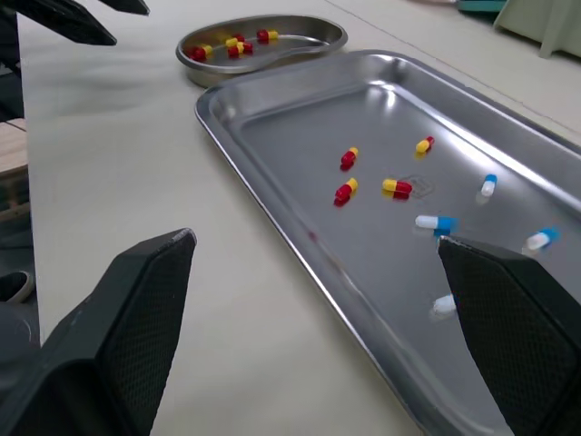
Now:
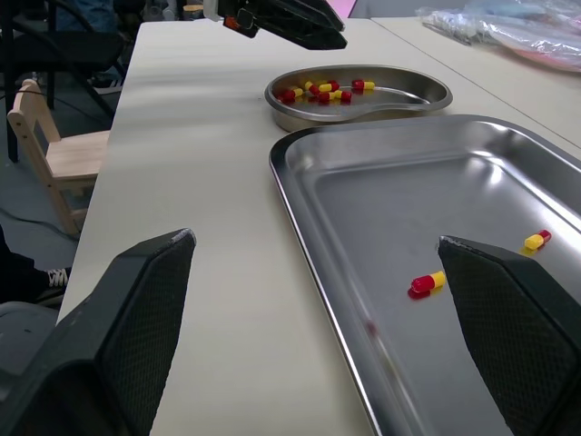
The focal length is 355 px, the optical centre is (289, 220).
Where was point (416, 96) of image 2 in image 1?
[316, 40]
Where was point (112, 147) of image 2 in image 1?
[31, 128]
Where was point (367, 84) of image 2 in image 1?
[270, 33]
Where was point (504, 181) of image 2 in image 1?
[397, 103]
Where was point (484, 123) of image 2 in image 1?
[375, 55]
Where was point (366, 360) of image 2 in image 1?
[309, 247]
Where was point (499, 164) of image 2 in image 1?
[392, 90]
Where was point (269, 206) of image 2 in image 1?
[205, 156]
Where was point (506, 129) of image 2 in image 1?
[392, 58]
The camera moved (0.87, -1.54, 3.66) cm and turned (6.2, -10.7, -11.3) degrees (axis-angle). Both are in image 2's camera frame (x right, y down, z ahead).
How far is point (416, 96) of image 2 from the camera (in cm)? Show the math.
Match in image 1: (316, 40)
Lens distortion: small
Corrected for the turn = (316, 40) rotated by (-6.2, 10.7, 11.3) degrees = (413, 95)
Disparity in x = 413 - 416 = -3 px, too small to triangulate
Depth by eye ≈ 37.2 cm
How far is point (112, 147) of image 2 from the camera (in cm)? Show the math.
Match in image 1: (31, 128)
Lens distortion: small
Corrected for the turn = (31, 128) rotated by (-6.2, 10.7, 11.3) degrees = (142, 139)
Disparity in x = 142 - 112 = 30 px
Pixels from centre = 142 - 289 = -147 px
Depth = (focal length × move right - pixels from centre × move ahead) / disparity = (355 × 0.87 - (-147) × 3.66) / 30 = (308.85 - (-538.02)) / 30 = 846.87 / 30 = 28.2 cm
